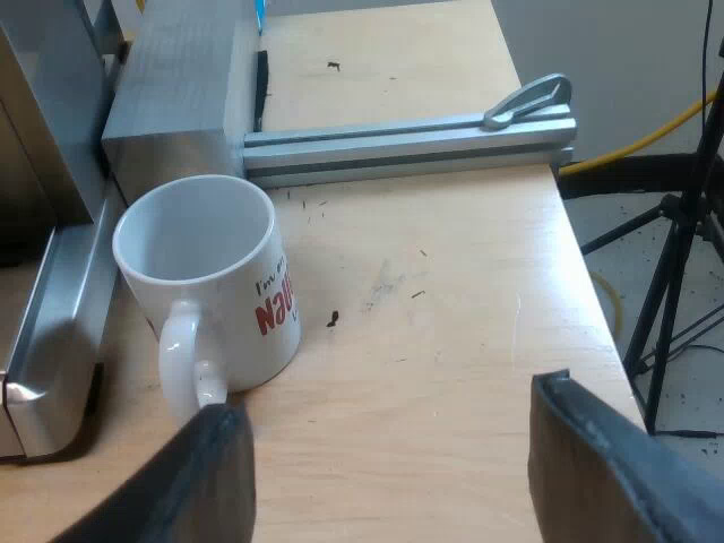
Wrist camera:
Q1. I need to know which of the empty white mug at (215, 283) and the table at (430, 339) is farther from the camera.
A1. I'd go with the table.

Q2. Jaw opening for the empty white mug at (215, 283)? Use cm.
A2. About 7.6 cm.

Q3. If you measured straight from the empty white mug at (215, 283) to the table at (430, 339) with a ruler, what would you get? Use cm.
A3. ~14.2 cm

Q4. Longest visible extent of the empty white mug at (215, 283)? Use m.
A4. Roughly 0.121 m.

